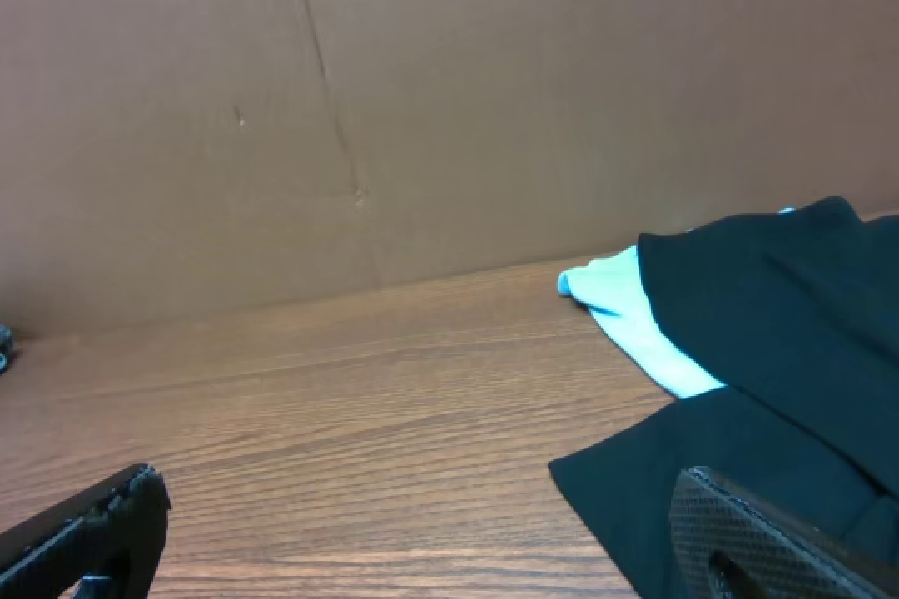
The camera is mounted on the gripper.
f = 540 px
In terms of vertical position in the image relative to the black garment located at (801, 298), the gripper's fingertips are further down.
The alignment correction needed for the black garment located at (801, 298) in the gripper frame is 27.7cm right and 9.1cm down.
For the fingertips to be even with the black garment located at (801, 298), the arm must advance 28.4cm.
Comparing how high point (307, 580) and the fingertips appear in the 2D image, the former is lower.
